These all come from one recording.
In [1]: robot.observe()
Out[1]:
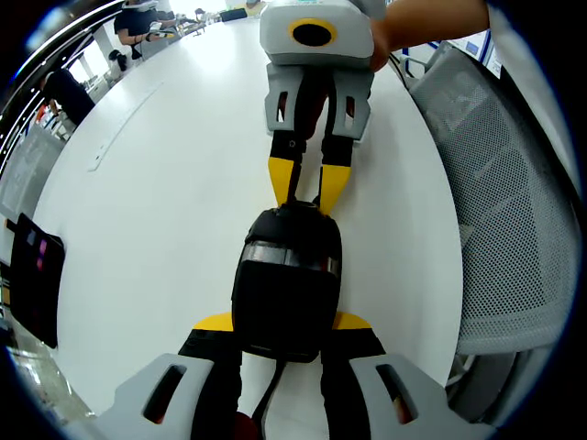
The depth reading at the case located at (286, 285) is 3 inches.
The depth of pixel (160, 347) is 5 inches.
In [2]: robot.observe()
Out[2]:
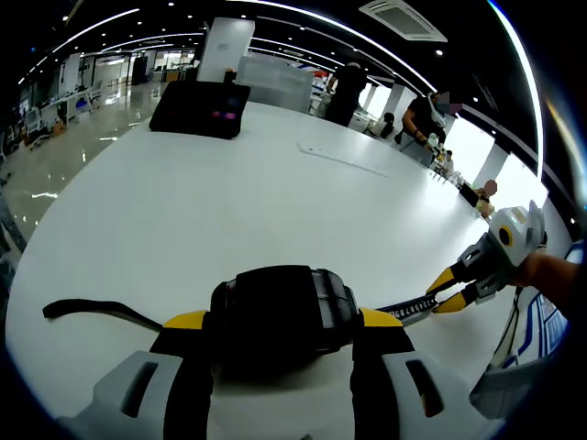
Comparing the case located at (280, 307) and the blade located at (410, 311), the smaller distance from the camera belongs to the case.
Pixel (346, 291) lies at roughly 4 inches from the camera.
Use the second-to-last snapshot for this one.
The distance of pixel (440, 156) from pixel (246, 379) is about 14 inches.
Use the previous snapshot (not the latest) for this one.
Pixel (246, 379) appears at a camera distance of 5 inches.
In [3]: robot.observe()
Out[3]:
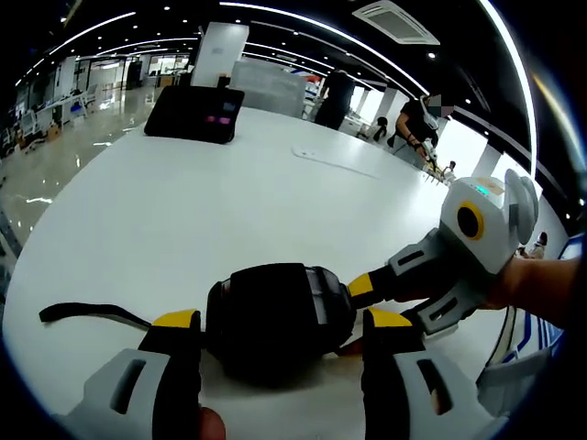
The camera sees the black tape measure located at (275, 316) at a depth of 3 inches.
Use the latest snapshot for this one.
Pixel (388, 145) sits 54 inches from the camera.
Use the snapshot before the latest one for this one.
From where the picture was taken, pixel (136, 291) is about 5 inches away.
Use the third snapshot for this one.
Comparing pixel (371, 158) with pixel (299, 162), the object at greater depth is pixel (371, 158).
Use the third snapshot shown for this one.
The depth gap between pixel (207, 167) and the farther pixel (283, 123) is 18 inches.
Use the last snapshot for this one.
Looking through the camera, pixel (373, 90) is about 190 inches away.
